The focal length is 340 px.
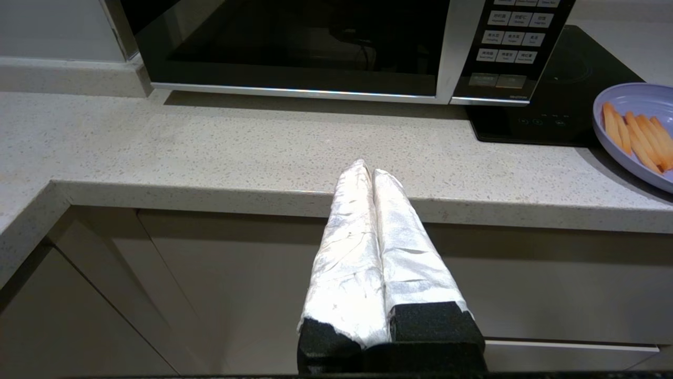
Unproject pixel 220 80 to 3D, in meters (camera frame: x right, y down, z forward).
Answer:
(-0.142, -0.141, 0.429)

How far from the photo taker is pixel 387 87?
1.369 feet

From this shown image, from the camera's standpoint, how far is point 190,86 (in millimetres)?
433

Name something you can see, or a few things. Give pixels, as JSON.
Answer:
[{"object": "microwave", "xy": [294, 48]}]

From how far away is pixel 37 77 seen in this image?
0.47 m

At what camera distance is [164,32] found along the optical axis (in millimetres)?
394

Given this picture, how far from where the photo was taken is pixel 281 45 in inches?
15.55

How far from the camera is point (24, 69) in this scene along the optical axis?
0.47 metres

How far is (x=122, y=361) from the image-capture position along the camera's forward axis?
1.721 ft

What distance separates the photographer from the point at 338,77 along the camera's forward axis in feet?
1.36
